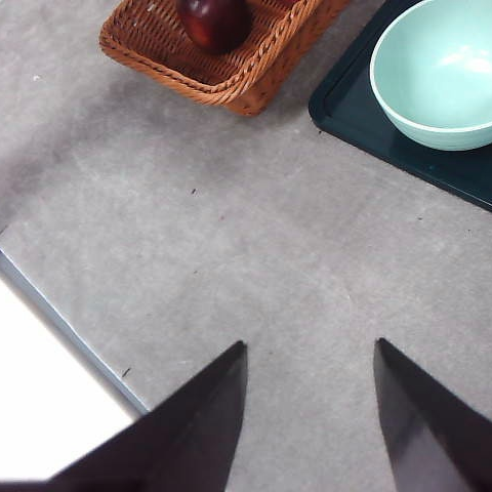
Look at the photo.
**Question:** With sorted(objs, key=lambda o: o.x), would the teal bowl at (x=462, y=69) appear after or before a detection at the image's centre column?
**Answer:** after

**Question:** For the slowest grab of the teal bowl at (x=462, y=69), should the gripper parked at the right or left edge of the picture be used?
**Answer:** left

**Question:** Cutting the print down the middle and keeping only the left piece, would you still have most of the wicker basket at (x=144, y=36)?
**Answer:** yes

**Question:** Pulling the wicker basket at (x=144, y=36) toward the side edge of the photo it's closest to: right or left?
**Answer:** left

